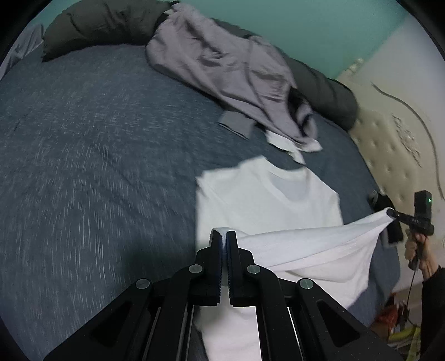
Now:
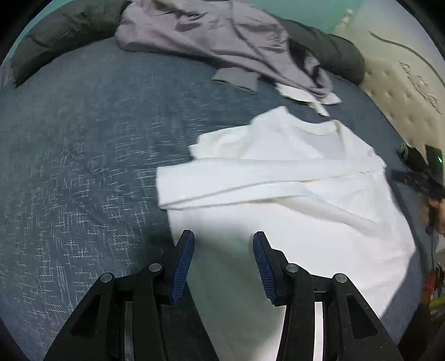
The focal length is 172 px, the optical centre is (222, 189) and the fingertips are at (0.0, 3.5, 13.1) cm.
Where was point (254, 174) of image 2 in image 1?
[234, 208]
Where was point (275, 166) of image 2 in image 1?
[248, 201]
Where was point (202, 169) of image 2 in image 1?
[203, 198]
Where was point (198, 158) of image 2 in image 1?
[202, 189]
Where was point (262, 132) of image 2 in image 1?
[245, 174]
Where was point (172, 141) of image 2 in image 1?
[185, 172]
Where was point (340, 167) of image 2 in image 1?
[300, 209]
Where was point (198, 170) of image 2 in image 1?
[201, 198]
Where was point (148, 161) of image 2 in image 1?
[170, 183]
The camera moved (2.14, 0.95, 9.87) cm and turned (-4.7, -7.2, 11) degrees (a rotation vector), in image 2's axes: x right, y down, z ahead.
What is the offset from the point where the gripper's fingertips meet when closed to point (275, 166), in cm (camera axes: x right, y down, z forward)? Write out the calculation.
Same point in image 1: (248, 201)
Lens distortion: too large to triangulate
Estimated depth: about 16.3 cm
Right of the camera: about 5.2 cm
Down from the camera: about -2.3 cm
Offset = (right, down, depth) - fingertips = (5.2, -2.3, 16.3) - (0.0, 3.5, 13.1) = (5.2, -5.8, 3.2) cm
Between the fingers? no
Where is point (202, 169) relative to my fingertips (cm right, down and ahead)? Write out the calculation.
Same point in image 1: (203, 198)
Lens distortion: small
Without the rotation = (203, 198) rotated by (4.7, 7.2, -11) degrees = (225, 185)
Shift in x = 225 - 202 = 23 px
Pixels from centre = 225 - 222 = 3 px
Depth = (focal length * move right - pixels from centre * move ahead) / shift = (172 * 2.14 - 3 * 9.87) / 23 = (368.08 - 29.61) / 23 = 338.47 / 23 = 14.7 cm
Right of the camera = (x - centre x) * depth / focal length = (202 - 222) * 14.7 / 172 = -1.7 cm
Down from the camera = (y - centre y) * depth / focal length = (169 - 189) * 14.7 / 172 = -1.7 cm
Offset = (right, down, depth) - fingertips = (-1.7, -1.7, 14.7) - (0.0, 3.5, 13.1) = (-1.7, -5.2, 1.6) cm
Between the fingers? no
